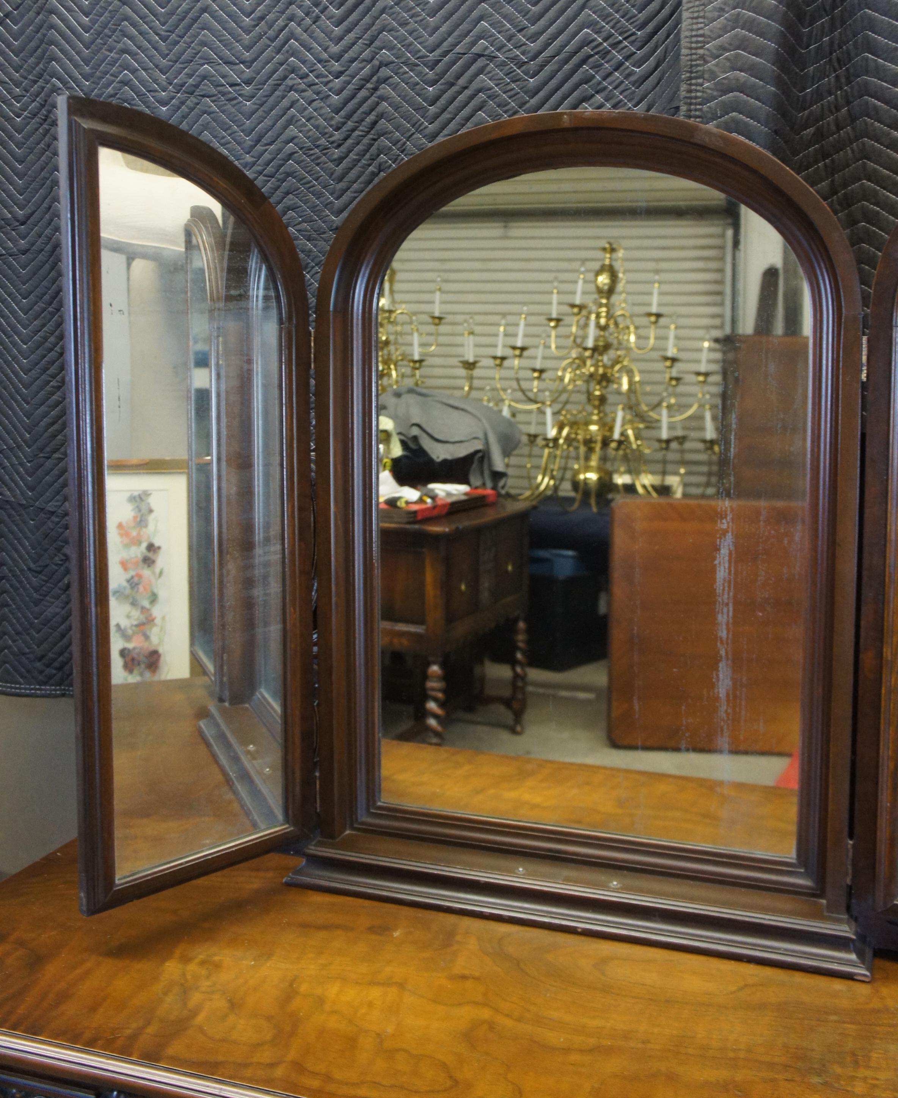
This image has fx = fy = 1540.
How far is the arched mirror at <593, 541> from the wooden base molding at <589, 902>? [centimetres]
34.0 cm
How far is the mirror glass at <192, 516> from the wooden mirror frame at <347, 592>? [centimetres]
16.7 cm
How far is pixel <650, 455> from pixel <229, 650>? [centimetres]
45.3 cm
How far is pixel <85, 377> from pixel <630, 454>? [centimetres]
50.7 cm
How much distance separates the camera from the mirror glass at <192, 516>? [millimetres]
1479 mm
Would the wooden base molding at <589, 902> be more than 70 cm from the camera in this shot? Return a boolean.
true
